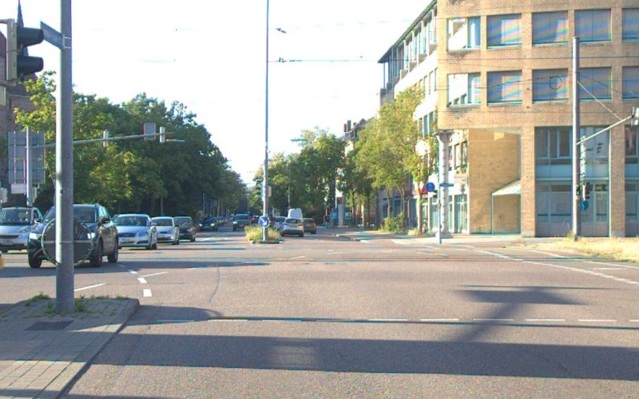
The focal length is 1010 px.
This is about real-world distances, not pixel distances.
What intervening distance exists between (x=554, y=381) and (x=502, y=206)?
227 ft

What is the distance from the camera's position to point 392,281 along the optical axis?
19067 millimetres

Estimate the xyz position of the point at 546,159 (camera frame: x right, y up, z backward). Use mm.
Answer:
(15258, 2562, -68332)

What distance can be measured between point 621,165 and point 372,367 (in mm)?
57874

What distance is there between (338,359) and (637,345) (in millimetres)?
3462

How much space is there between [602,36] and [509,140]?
46.2 feet

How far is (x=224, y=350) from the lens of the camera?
10.5 m

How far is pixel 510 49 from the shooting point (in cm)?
6586

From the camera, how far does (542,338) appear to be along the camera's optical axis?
37.8 feet

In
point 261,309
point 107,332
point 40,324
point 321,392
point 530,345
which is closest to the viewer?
point 321,392

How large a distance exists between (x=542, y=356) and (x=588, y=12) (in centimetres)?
5802

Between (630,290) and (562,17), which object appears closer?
(630,290)

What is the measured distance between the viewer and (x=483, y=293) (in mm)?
16929

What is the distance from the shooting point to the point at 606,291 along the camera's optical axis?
56.7 ft

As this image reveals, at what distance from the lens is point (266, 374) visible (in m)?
9.08

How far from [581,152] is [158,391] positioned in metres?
56.1

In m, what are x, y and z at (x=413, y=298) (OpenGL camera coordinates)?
(1.48, -1.48, -15.96)

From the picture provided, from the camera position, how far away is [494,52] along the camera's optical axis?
2604 inches

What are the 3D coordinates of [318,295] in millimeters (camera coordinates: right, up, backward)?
(-19, -1508, -16710)

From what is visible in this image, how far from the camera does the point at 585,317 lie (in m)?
13.6

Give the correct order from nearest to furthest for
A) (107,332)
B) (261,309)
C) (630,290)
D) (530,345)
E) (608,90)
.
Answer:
(530,345) → (107,332) → (261,309) → (630,290) → (608,90)

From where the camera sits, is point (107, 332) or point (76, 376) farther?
point (107, 332)

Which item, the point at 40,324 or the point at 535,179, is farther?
the point at 535,179
